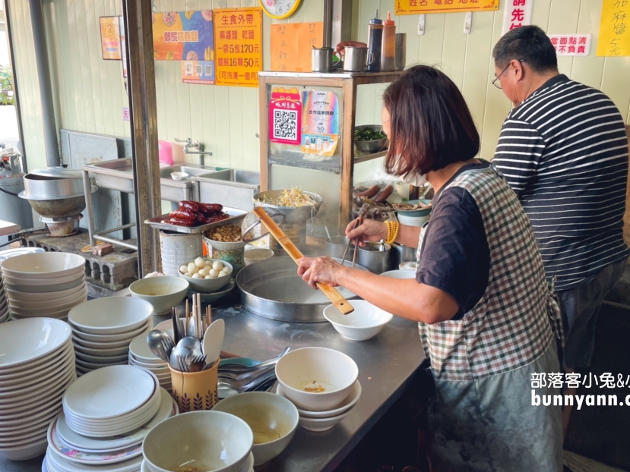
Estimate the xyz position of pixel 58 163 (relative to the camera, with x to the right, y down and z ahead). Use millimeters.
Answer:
(-3007, -852, 6225)

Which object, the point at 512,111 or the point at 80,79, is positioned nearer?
the point at 512,111

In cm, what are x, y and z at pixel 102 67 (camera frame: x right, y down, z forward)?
(-222, -177, 553)

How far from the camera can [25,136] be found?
669 centimetres

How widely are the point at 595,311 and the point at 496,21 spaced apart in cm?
169

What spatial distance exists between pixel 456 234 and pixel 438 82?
444mm

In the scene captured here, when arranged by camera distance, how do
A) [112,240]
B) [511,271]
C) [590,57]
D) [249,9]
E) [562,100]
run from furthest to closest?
[112,240], [249,9], [590,57], [562,100], [511,271]

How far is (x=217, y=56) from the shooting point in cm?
448

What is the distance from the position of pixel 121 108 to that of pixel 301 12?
8.31ft

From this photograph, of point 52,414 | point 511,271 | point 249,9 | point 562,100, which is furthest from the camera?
point 249,9

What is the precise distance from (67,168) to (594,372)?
516cm

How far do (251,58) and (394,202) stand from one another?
1.89 m

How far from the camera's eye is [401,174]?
5.11 feet

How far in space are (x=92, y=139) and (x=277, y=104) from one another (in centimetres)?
367

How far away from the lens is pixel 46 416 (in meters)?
1.19

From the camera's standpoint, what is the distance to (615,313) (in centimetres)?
284

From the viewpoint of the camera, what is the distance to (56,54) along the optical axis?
6.01 meters

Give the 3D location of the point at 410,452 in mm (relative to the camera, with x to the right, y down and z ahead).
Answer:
(377, 858, 2180)

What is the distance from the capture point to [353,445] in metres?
1.39

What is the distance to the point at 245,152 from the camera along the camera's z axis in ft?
15.0

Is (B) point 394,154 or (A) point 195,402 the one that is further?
(B) point 394,154

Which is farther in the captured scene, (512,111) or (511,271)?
(512,111)

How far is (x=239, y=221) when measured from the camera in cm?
234
